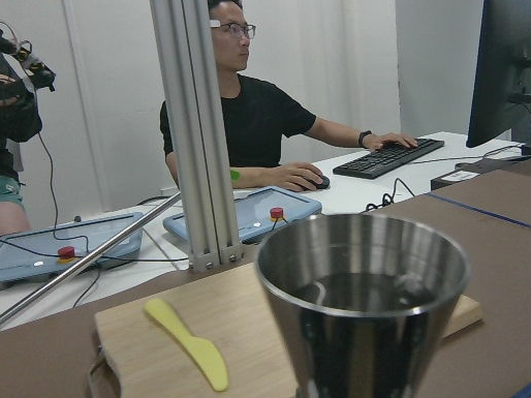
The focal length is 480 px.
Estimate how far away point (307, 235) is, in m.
0.169
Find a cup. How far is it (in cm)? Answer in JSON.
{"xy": [362, 289], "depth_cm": 17.0}
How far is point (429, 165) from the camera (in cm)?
141.4
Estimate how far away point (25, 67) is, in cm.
107.4
